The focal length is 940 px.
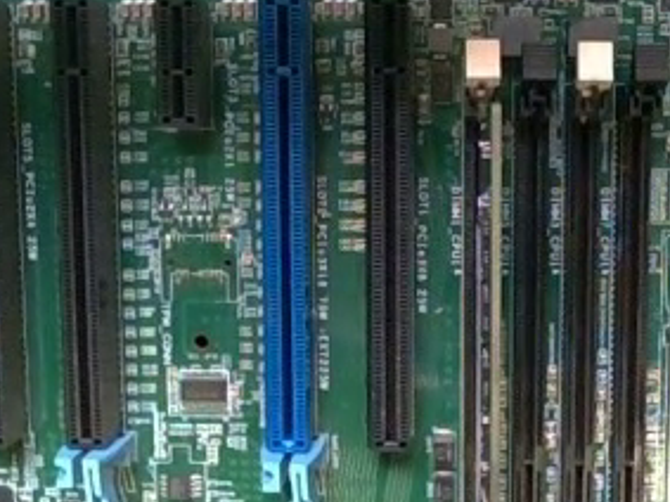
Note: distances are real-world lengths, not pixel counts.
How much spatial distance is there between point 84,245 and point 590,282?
10.3cm

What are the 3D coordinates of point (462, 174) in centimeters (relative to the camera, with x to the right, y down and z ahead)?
(2.6, -1.6, 18.8)

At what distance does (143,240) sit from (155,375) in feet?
0.094

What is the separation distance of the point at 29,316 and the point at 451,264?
0.088m

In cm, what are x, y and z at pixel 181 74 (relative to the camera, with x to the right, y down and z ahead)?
(-3.0, -3.5, 18.5)

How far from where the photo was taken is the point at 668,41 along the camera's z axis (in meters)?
0.181

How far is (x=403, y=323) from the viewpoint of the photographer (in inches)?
7.49

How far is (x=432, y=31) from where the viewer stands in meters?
0.186

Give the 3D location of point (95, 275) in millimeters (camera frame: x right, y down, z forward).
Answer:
(-48, 5, 193)

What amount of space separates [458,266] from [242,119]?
5.3 cm

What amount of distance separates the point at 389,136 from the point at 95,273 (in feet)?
0.215

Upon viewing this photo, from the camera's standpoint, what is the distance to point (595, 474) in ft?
0.627

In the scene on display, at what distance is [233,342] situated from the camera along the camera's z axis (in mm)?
198

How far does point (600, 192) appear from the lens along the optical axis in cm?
18.5

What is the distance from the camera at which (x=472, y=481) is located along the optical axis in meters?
0.195

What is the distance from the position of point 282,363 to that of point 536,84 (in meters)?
0.074

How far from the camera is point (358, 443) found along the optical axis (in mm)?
198

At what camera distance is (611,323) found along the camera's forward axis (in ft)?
0.616
